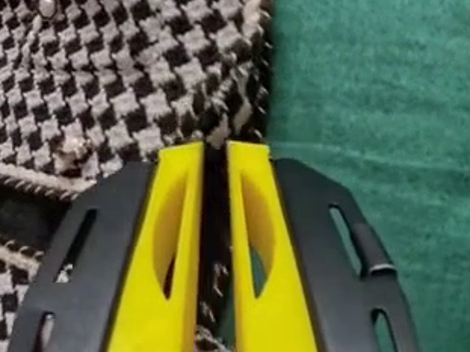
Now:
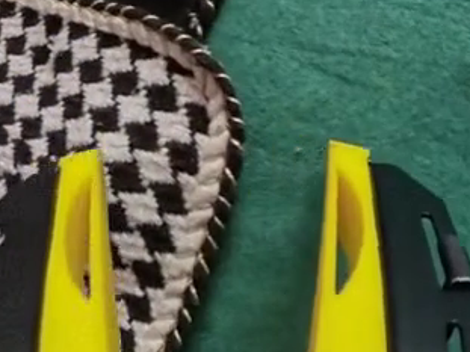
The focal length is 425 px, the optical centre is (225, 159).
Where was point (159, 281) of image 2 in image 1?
out of view
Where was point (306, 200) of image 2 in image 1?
out of view
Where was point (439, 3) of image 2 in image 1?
[436, 267]
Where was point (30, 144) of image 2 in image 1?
out of view
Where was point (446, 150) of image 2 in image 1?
out of view
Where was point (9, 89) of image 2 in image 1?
out of view
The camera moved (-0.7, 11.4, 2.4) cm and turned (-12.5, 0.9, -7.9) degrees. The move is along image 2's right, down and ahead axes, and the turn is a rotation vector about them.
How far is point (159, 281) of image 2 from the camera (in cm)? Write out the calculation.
Same point in image 1: out of view, so can't triangulate
Estimated depth ≈ 23.8 cm
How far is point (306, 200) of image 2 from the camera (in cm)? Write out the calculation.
Same point in image 1: out of view, so can't triangulate
Estimated depth ≈ 23.2 cm
